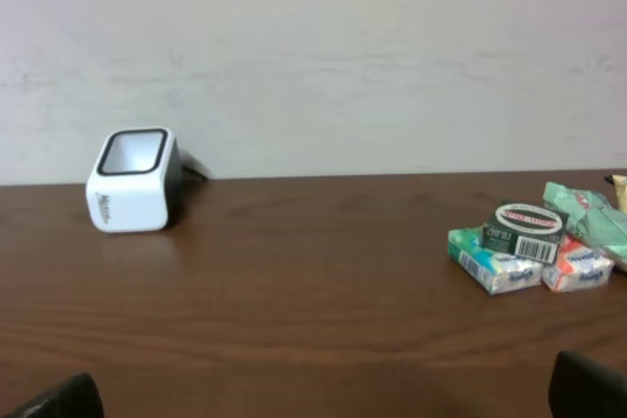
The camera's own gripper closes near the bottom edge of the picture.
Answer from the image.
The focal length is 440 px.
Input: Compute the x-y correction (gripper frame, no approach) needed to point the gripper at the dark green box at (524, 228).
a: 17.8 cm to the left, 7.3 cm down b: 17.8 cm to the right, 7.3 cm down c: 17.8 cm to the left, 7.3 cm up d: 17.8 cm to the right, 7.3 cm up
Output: b: 17.8 cm to the right, 7.3 cm down
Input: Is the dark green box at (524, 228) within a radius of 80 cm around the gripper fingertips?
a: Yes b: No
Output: a: Yes
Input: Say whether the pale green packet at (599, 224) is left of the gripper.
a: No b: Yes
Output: a: No
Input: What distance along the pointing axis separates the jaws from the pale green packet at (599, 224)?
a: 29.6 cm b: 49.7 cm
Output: a: 29.6 cm
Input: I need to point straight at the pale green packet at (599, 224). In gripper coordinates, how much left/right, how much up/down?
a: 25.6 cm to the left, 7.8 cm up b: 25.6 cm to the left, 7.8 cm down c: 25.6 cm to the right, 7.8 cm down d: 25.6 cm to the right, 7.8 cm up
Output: c: 25.6 cm to the right, 7.8 cm down
